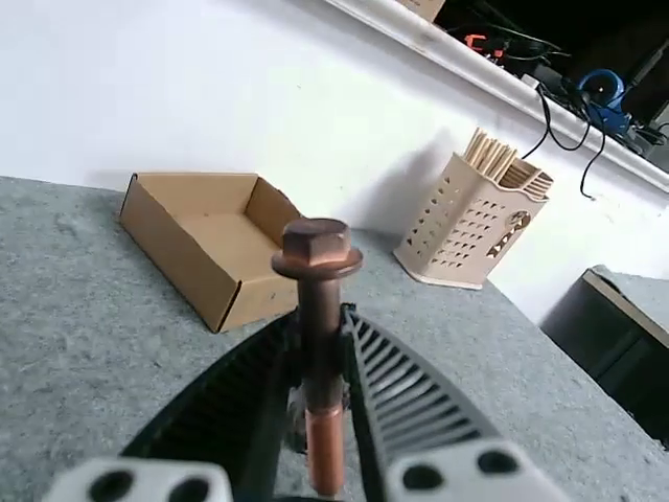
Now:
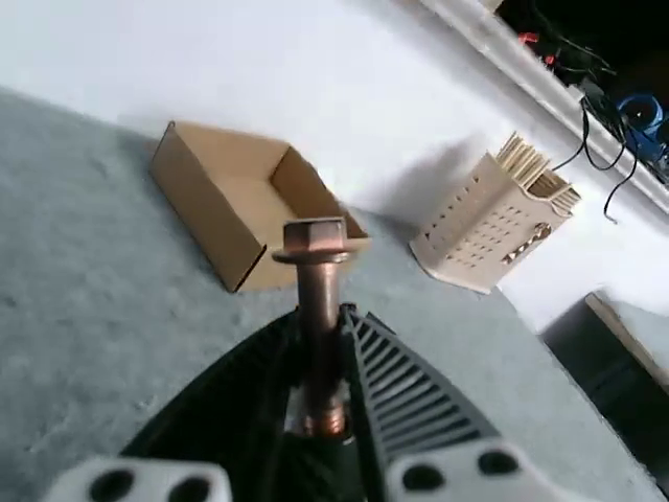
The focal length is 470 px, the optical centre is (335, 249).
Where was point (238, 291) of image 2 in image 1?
[221, 330]
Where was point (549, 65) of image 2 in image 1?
[499, 59]
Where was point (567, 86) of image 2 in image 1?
[520, 76]
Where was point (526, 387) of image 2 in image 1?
[530, 377]
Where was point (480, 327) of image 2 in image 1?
[476, 325]
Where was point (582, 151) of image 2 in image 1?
[548, 135]
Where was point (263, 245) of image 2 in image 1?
[238, 281]
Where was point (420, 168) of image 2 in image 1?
[392, 178]
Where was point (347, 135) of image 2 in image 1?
[313, 157]
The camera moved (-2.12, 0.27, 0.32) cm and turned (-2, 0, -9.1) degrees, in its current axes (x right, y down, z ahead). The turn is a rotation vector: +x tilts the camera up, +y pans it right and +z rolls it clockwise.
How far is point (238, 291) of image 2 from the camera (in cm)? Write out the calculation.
Match in image 1: (221, 330)
Lens distortion: small
With the camera's turn undone = (221, 330) rotated by (2, 0, 9.1) degrees = (212, 294)
Parallax in x = 212 - 238 = -26 px
Pixels from centre = 212 - 335 = -123 px
Depth = (focal length * move right - pixels from centre * move ahead) / parallax = (470 * (-2.12) - (-123) * 0.32) / (-26) = (-996.4 - (-39.36)) / (-26) = -957.04 / (-26) = 36.8 cm
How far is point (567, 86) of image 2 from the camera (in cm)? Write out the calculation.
Match in image 1: (520, 76)
Lens distortion: small
With the camera's turn undone = (520, 76) rotated by (2, 0, 9.1) degrees = (549, 89)
Parallax in x = 549 - 567 = -18 px
Pixels from centre = 549 - 335 = 214 px
Depth = (focal length * move right - pixels from centre * move ahead) / parallax = (470 * (-2.12) - 214 * 0.32) / (-18) = (-996.4 - 68.48) / (-18) = -1064.88 / (-18) = 59.2 cm
